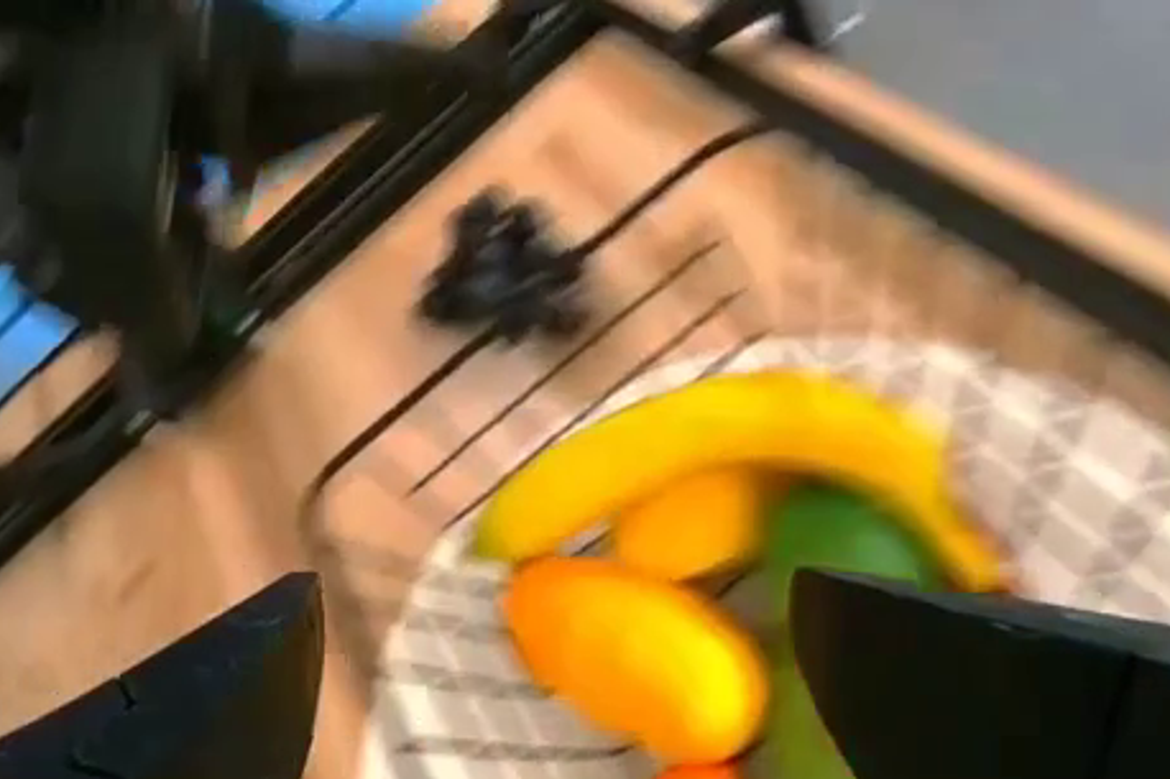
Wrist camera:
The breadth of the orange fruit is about 59 millimeters.
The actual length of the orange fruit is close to 110 millimeters.
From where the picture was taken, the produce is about 302 millimeters away.
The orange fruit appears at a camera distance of 299 millimeters.
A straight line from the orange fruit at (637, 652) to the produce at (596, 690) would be 21 millimeters long.
